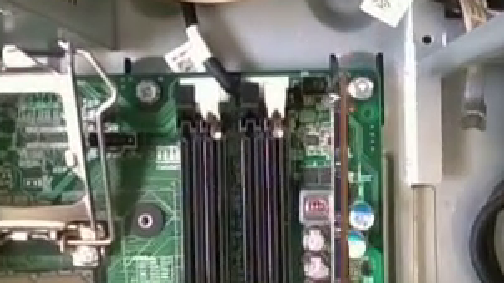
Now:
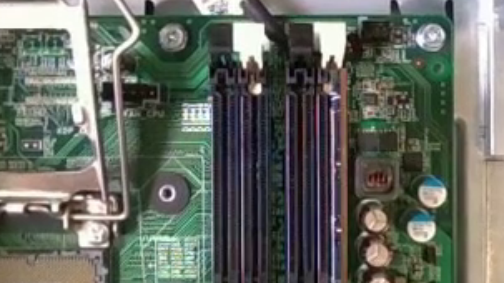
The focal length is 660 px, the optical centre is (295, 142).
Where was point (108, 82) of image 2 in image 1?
[94, 132]
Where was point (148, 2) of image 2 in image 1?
[127, 60]
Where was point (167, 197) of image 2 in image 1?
[145, 224]
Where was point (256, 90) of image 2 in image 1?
[216, 136]
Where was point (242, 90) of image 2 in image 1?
[204, 136]
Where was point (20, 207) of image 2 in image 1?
[24, 235]
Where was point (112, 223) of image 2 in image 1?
[100, 247]
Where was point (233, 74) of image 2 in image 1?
[195, 124]
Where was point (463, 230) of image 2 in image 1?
[393, 246]
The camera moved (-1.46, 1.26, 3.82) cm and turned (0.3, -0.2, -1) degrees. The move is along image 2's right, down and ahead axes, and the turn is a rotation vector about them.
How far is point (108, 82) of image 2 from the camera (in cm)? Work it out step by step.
In image 1: (94, 132)
Lens distortion: small
Corrected for the turn = (94, 132) rotated by (-0.3, 0.2, 1) degrees = (97, 132)
Disparity in y = 132 - 82 = 50 px
Pixels from centre = 132 - 142 = -10 px
Depth = (focal length * move down - pixels from centre * move ahead) / disparity = (660 * 1.26 - (-10) * 3.82) / 50 = (831.6 - (-38.2)) / 50 = 869.8 / 50 = 17.4 cm
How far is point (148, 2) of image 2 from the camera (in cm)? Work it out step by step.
In image 1: (127, 60)
Lens distortion: small
Corrected for the turn = (127, 60) rotated by (-0.3, 0.2, 1) degrees = (131, 61)
Disparity in y = 61 - 2 = 59 px
Pixels from centre = 61 - 142 = -81 px
Depth = (focal length * move down - pixels from centre * move ahead) / disparity = (660 * 1.26 - (-81) * 3.82) / 59 = (831.6 - (-309.42)) / 59 = 1141.02 / 59 = 19.3 cm
